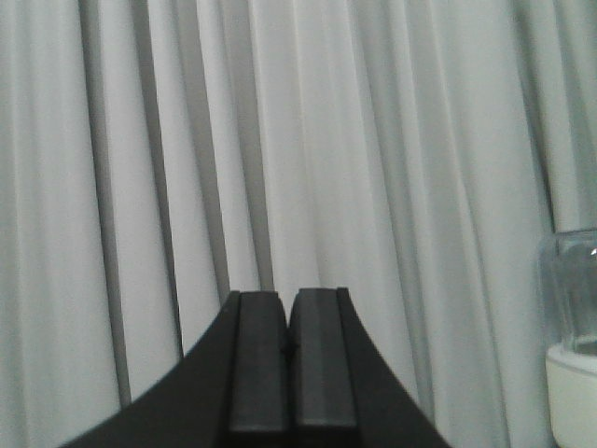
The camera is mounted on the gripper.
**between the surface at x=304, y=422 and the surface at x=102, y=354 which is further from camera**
surface at x=102, y=354

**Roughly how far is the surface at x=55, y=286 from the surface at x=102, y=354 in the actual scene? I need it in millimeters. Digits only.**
132

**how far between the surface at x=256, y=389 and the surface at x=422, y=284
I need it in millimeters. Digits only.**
745

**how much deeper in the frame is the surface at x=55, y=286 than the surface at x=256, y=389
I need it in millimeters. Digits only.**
664

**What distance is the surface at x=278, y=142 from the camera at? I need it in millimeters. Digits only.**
786

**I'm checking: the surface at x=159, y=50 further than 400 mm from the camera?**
Yes.

